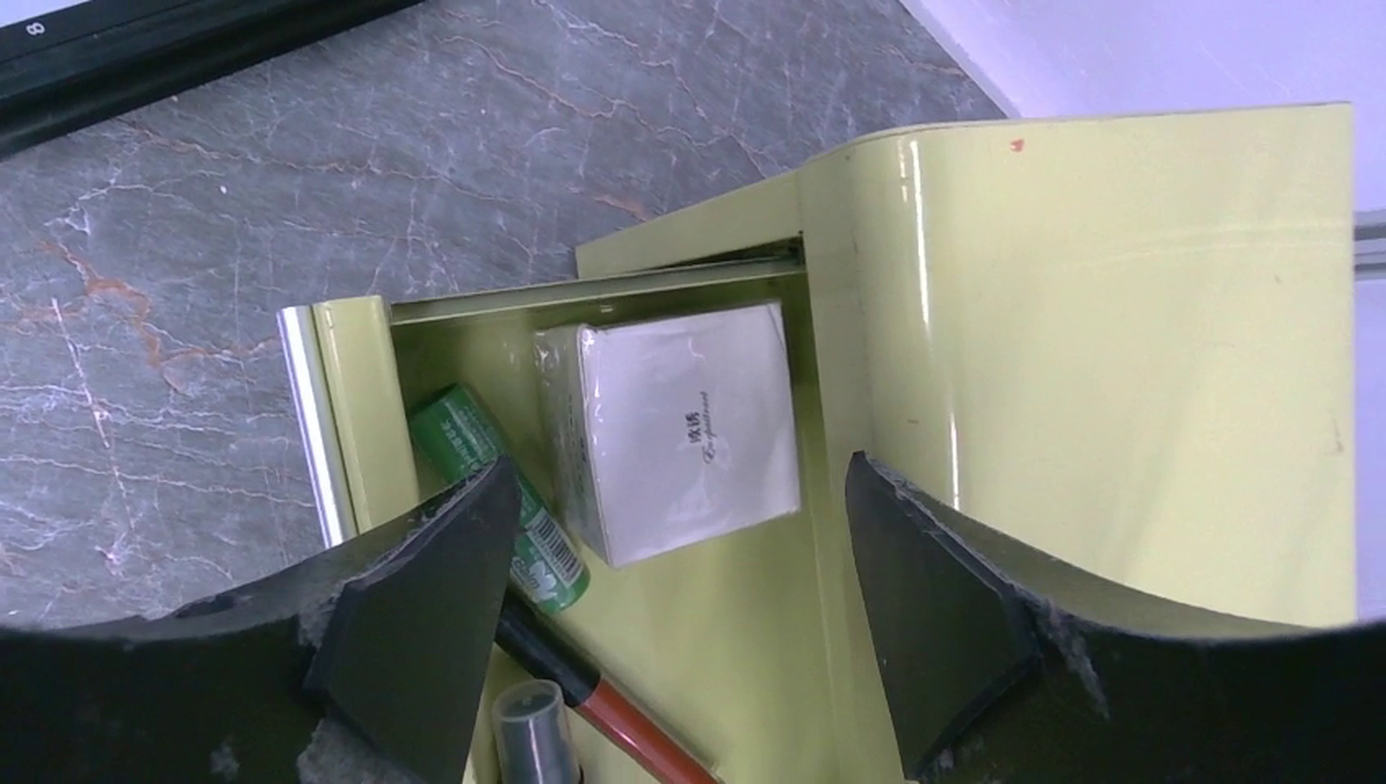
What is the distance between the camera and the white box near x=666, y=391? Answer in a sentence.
Looking through the camera, the white box near x=666, y=391 is about 171 mm away.
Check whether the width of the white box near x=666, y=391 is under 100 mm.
Yes.
